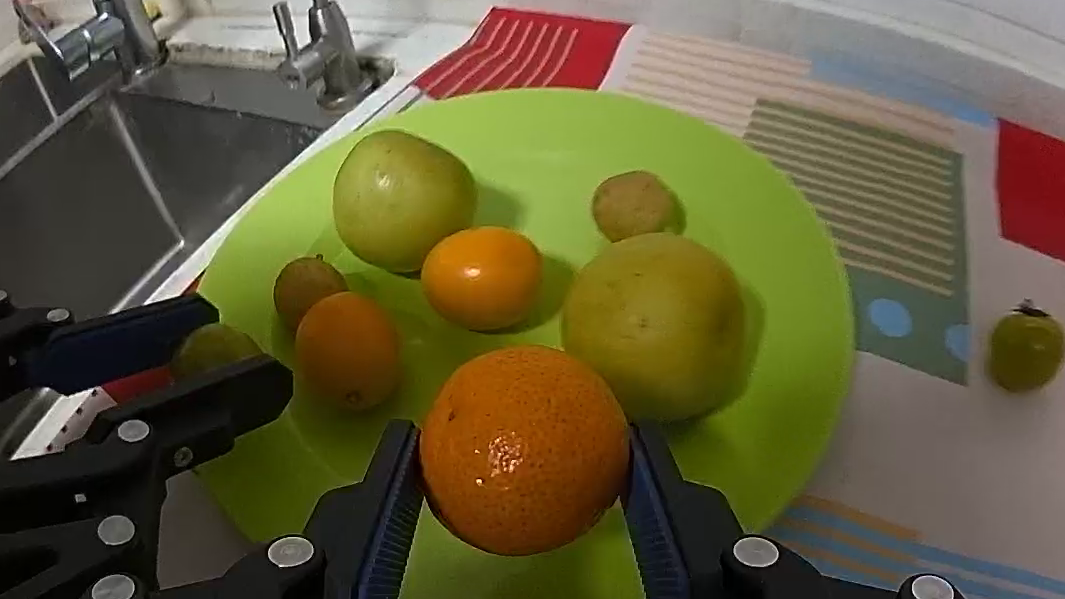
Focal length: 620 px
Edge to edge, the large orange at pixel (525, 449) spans 0.037 m.
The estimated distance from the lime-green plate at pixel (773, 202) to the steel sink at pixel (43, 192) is 0.495 m.
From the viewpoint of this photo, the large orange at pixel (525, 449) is 0.097 m away.
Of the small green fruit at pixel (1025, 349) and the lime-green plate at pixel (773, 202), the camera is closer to the small green fruit.
